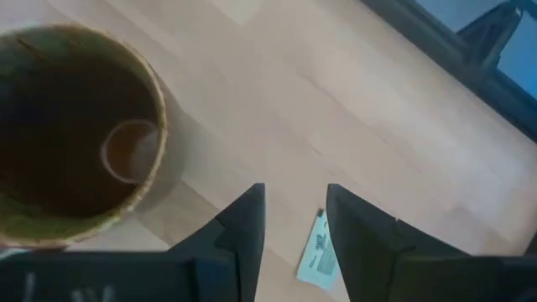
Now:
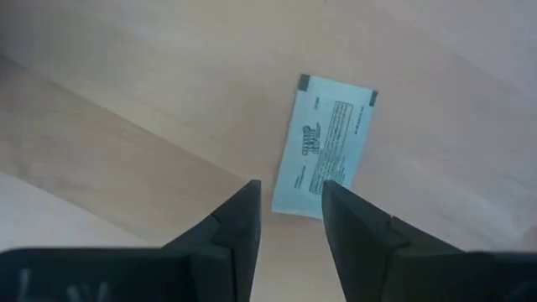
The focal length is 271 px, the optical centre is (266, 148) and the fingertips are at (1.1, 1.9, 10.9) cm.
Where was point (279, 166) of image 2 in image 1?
[303, 254]
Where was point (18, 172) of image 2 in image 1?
[163, 236]
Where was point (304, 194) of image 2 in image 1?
[313, 271]
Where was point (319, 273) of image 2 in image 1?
out of view
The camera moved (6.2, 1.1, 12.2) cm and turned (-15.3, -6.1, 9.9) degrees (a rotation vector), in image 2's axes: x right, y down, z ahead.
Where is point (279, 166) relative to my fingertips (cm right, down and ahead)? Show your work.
Match in image 1: (303, 254)
Lens distortion: small
Corrected for the turn = (303, 254) rotated by (15.3, 6.1, -9.9) degrees = (341, 169)
Shift in x = 341 − 279 = 62 px
Pixels from centre = 341 − 266 = 75 px
Depth = (focal length × move right − pixels from centre × move ahead) ÷ shift = (271 × 6.2 − 75 × 12.2) ÷ 62 = (1680.2 − 915) ÷ 62 = 765.2 ÷ 62 = 12.3 cm
Right of the camera = (x − centre x) × depth ÷ focal length = (279 − 266) × 12.3 ÷ 271 = 0.6 cm
Down from the camera = (y − centre y) × depth ÷ focal length = (166 − 148) × 12.3 ÷ 271 = 0.8 cm
Offset = (right, down, depth) − fingertips = (0.6, 0.8, 12.3) − (1.1, 1.9, 10.9) = (-0.5, -1.1, 1.4) cm
Would closing now pinch that exact spot? no
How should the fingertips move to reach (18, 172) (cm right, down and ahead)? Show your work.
Match in image 1: (163, 236)
Lens distortion: small
Corrected for the turn = (163, 236) rotated by (15.3, 6.1, -9.9) degrees = (209, 172)
Shift in x = 209 − 18 = 191 px
Pixels from centre = 209 − 266 = -57 px
Depth = (focal length × move right − pixels from centre × move ahead) ÷ shift = (271 × 6.2 − (-57) × 12.2) ÷ 191 = (1680.2 − (-695.4)) ÷ 191 = 2375.6 ÷ 191 = 12.4 cm
Right of the camera ≈ -11.5 cm
Down from the camera ≈ 1.1 cm
Offset = (right, down, depth) − fingertips = (-11.5, 1.1, 12.4) − (1.1, 1.9, 10.9) = (-12.6, -0.8, 1.5) cm
Would closing now pinch that exact spot? no
